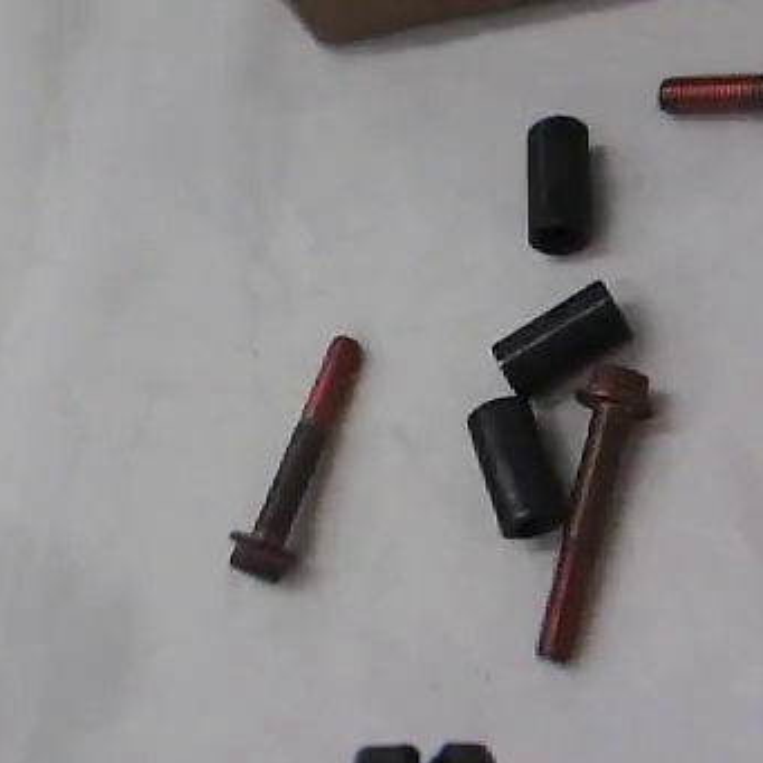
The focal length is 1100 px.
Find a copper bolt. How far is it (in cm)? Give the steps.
Location: (618, 392)
Edges: (573, 657), (619, 368)
Apparent size = sqrt((619 - 573)^2 + (657 - 368)^2) = 293 px
Actual size ≈ 7.4 cm
Distance = focal length * actual size / apparent size = 1100 * 7.4 / 293 = 27.8 cm
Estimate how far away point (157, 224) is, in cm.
37.8
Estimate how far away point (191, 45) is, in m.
0.40
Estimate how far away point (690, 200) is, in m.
0.30
